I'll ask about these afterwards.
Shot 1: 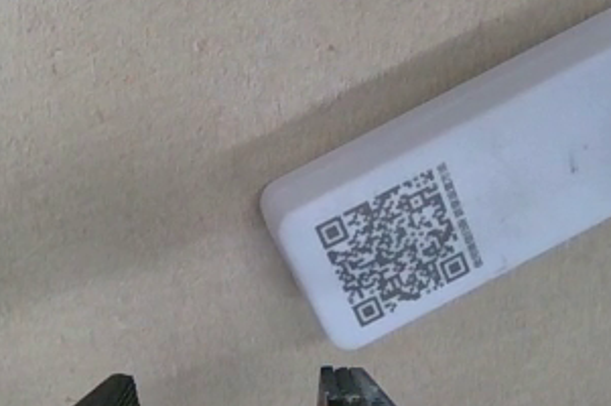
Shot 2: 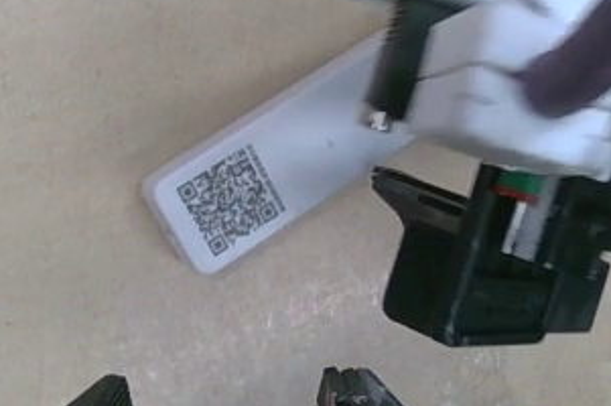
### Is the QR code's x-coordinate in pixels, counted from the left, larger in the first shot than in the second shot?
yes

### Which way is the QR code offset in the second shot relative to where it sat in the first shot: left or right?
left

